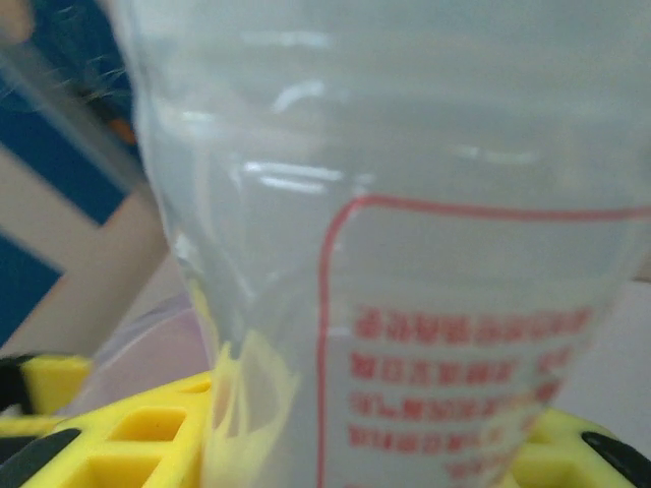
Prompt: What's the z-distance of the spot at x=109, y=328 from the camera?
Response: It's about 86.7 cm away.

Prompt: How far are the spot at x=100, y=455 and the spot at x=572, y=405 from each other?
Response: approx 52.6 cm

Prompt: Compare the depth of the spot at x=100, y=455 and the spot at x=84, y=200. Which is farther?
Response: I think the spot at x=84, y=200.

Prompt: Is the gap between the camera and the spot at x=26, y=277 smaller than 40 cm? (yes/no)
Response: no

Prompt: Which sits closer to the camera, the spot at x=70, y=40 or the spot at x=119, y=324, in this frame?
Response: The nearer one is the spot at x=70, y=40.

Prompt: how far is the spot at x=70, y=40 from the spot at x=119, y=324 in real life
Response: About 57.0 cm apart.

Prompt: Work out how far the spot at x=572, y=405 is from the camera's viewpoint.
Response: I'd say 45.0 cm.

